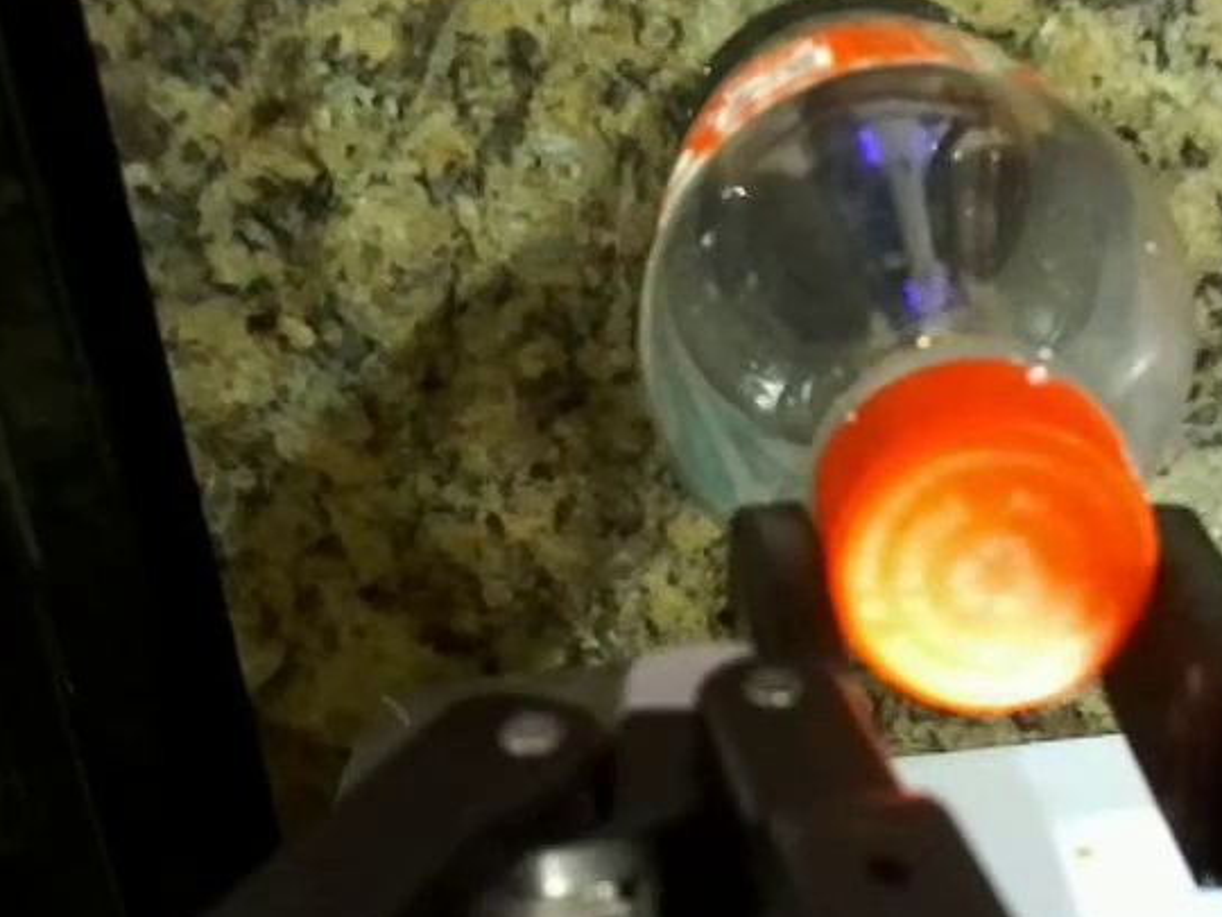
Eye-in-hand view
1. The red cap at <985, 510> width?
3.0 centimetres
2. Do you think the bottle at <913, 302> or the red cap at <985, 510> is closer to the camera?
the red cap
